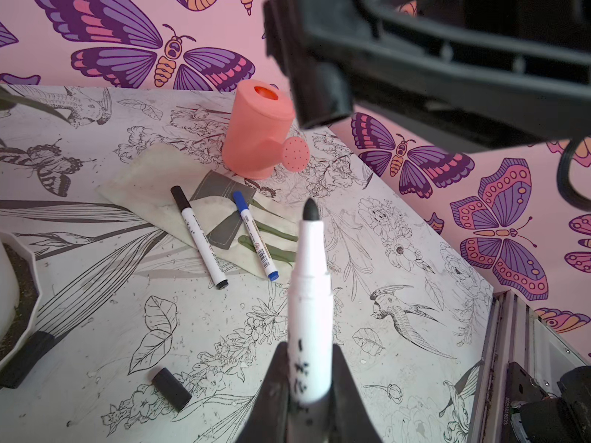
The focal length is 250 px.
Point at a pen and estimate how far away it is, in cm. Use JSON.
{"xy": [182, 202], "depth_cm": 31.2}
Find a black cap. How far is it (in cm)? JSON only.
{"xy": [167, 385], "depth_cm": 21.1}
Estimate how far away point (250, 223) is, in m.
0.339
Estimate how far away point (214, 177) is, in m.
0.382
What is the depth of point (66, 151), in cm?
31.4
